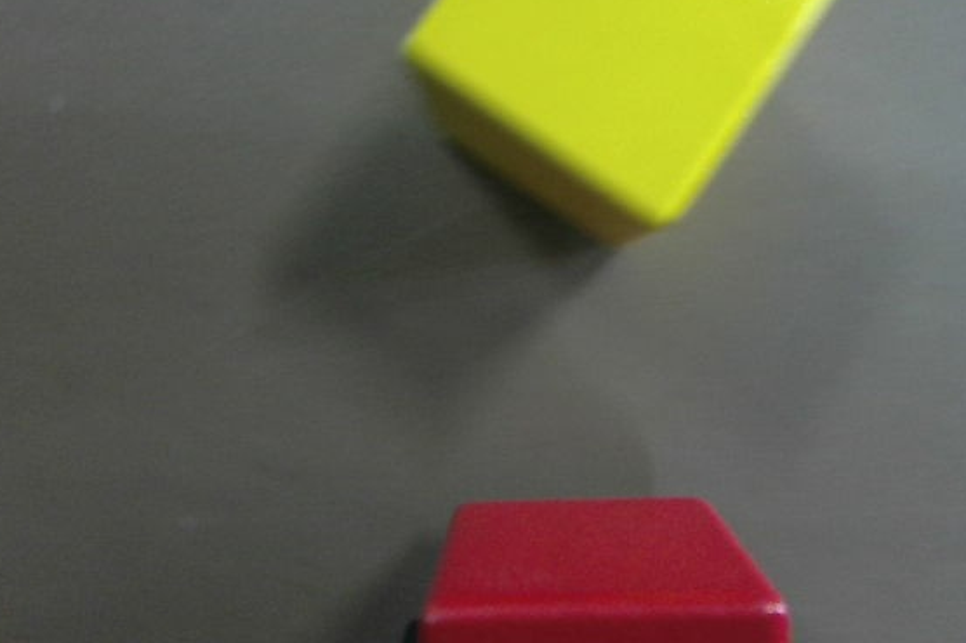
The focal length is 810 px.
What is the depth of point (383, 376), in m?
0.166
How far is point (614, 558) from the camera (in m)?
0.122
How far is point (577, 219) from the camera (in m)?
0.159
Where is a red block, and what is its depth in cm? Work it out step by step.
Location: (600, 565)
Endpoints: (436, 570), (760, 570)
Apparent span = 760 - 436 = 324 px
Real span ≈ 4.7 cm
Distance = focal length × real span / apparent span = 810 × 4.7 / 324 = 11.8 cm
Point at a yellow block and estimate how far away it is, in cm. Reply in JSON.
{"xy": [628, 18], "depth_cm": 12.1}
